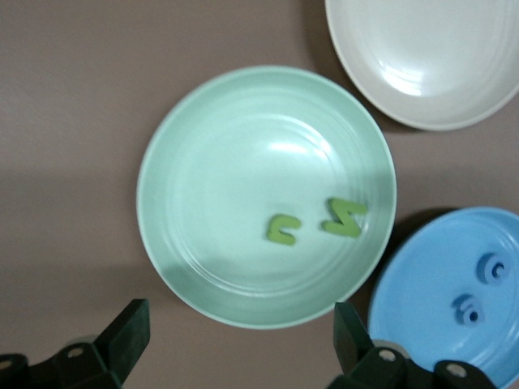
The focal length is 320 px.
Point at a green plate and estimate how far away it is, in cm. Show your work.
Location: (268, 142)
Endpoints: (266, 66), (266, 327)
Apparent size = 327 − 66 = 261 px
True size ≈ 19.1 cm
Depth = focal length × true size / apparent size = 320 × 19.1 / 261 = 23.4 cm
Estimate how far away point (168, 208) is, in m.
0.232
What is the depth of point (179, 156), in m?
0.229
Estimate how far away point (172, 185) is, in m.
0.231
